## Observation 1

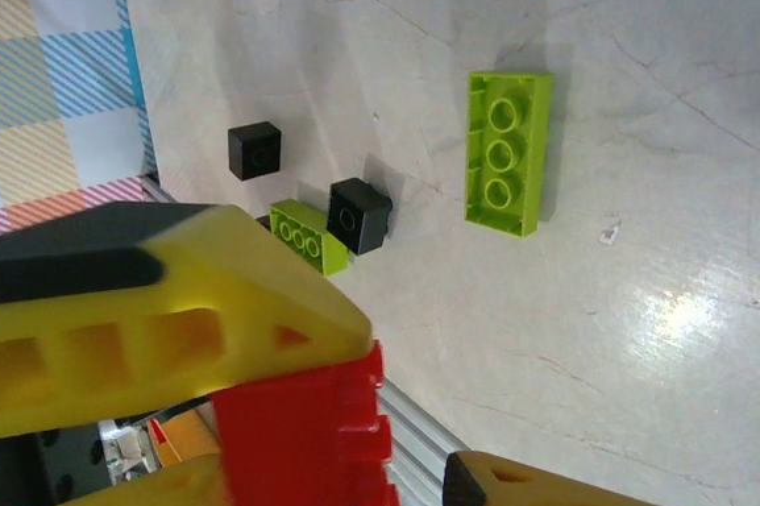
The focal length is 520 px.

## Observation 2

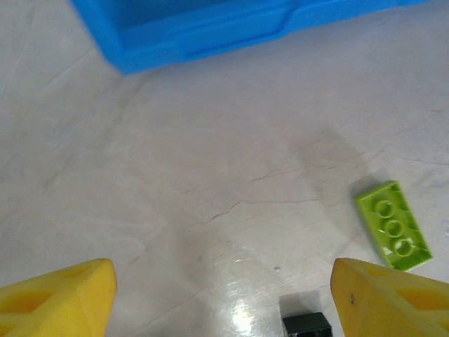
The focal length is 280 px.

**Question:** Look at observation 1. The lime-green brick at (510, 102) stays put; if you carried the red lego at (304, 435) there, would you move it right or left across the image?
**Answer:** right

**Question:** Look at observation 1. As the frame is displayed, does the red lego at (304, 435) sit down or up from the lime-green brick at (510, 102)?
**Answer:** down

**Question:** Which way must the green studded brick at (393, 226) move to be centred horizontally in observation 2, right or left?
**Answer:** left

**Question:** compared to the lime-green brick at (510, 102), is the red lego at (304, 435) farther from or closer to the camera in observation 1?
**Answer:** closer

